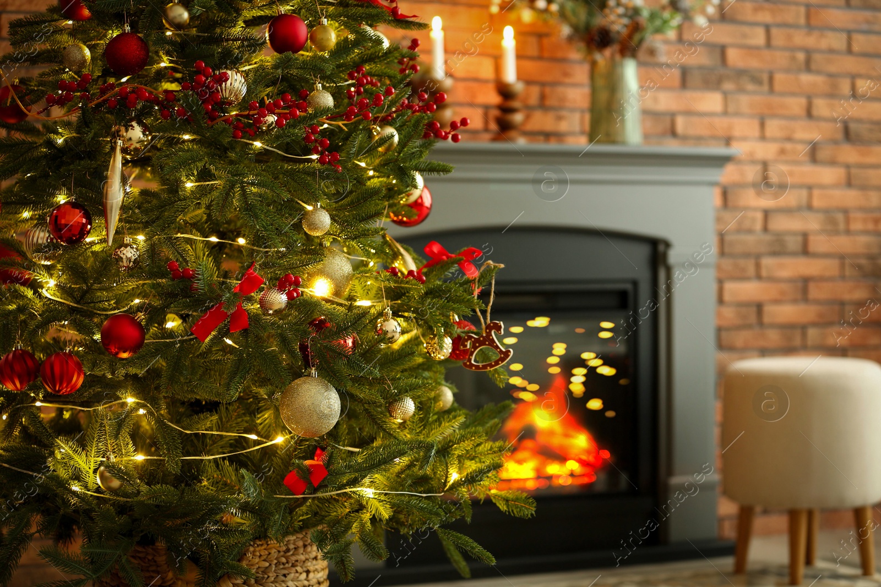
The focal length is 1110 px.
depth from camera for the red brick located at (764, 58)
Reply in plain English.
The distance between the lens and the red brick located at (764, 58) is 279.0 centimeters.

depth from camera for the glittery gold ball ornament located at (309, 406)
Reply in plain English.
The distance between the lens and the glittery gold ball ornament located at (309, 406) is 162.0 centimeters.

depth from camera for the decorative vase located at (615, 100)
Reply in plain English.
The distance between the lens and the decorative vase located at (615, 100) is 257.5 centimeters.

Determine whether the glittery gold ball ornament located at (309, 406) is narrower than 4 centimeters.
no

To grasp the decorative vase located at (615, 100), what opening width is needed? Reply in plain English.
The span of the decorative vase located at (615, 100) from edge to edge is 11.7 centimeters.

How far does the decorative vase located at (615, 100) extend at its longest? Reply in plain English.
In real life, the decorative vase located at (615, 100) is about 20.0 centimeters long.

